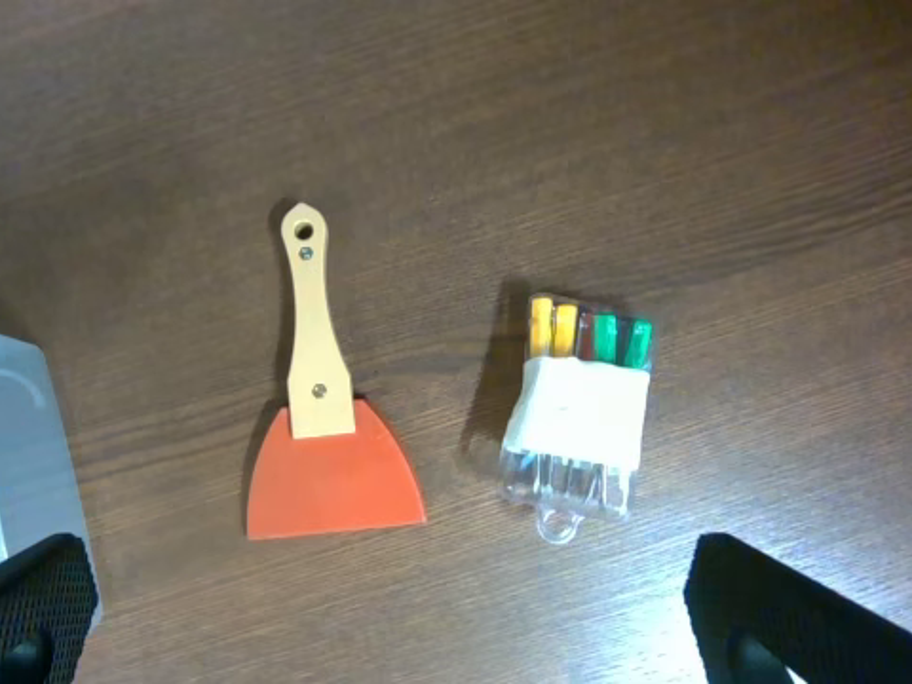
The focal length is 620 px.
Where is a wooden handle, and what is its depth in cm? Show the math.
Location: (320, 380)
Opposite edges: (305, 205), (323, 436)
Size in pixels = √((323 - 305)² + (436 - 205)²) = 232 px
Physical size ≈ 12.8 cm
Depth = focal length × physical size / size in pixels = 620 × 12.8 / 232 = 34.2 cm
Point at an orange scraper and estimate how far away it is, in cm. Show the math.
Location: (333, 481)
Opposite edges: (303, 203), (337, 530)
Size in pixels = √((337 - 303)² + (530 - 203)²) = 329 px
Physical size ≈ 18.2 cm
Depth = focal length × physical size / size in pixels = 620 × 18.2 / 329 = 34.3 cm
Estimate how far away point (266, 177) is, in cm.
36.5
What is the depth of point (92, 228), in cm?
36.5
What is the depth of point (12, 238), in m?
0.366
